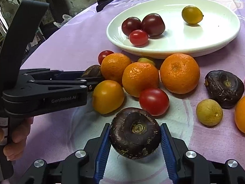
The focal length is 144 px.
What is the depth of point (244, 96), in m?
0.11
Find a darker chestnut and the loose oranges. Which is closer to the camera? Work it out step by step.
Darker chestnut: at (135, 133), depth ≈ 10.9 cm
Loose oranges: at (179, 73), depth ≈ 14.3 cm
Depths: 10.9 < 14.3
Closer to the camera: darker chestnut
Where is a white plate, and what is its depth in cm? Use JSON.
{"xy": [217, 34], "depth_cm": 20.9}
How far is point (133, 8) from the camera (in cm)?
32.0
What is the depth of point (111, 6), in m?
0.50
